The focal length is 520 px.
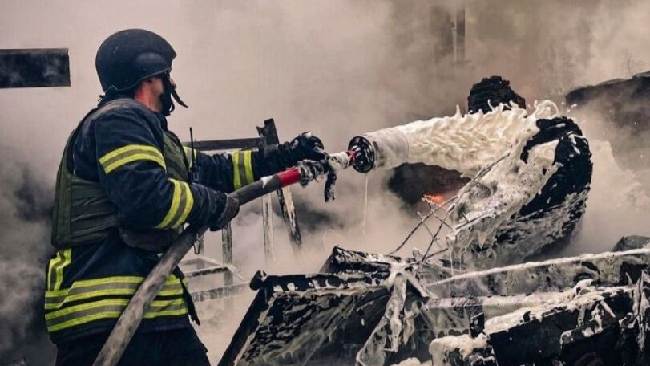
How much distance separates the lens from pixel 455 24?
10382 millimetres

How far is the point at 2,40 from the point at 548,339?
260 inches

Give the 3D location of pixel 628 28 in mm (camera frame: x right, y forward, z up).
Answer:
(5502, 9165, 2794)

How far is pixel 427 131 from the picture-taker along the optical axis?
3935 millimetres

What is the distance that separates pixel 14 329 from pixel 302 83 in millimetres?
5786

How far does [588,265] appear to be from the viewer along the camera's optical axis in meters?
2.77

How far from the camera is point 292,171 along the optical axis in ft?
8.04

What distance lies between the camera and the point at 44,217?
265 inches

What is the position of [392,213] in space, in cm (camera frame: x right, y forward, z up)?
(126, 973, -57)

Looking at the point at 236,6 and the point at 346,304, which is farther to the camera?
the point at 236,6

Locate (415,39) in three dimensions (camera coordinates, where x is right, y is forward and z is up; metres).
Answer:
(1.84, 10.50, 2.90)

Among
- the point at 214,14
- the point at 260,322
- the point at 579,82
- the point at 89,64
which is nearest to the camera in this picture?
the point at 260,322

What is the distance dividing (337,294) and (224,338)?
357cm

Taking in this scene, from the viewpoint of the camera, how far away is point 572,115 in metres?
9.04

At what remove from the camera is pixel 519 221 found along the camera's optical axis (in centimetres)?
347

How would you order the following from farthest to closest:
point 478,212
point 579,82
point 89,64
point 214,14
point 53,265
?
1. point 579,82
2. point 214,14
3. point 89,64
4. point 478,212
5. point 53,265

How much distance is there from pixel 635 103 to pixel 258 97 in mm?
6274

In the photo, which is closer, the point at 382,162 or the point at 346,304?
the point at 346,304

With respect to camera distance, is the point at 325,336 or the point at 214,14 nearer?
the point at 325,336

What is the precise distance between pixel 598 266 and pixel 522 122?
1.43 metres

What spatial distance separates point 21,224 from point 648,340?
6791 mm

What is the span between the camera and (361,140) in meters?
3.47

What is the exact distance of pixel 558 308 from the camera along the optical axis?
2159 millimetres
